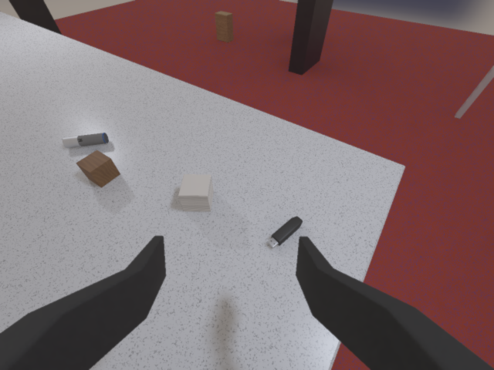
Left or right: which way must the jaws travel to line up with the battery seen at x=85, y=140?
The battery seen at x=85, y=140? left.
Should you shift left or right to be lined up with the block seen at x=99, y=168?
It's left for the block seen at x=99, y=168.
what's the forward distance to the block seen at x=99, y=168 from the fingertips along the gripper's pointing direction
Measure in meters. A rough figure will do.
Approximately 0.15 m.
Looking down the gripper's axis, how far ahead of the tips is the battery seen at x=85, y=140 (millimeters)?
Looks like 211 mm.
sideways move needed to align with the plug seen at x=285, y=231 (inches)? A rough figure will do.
2 in to the right.
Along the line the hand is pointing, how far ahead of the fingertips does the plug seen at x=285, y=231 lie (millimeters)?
Roughly 94 mm.
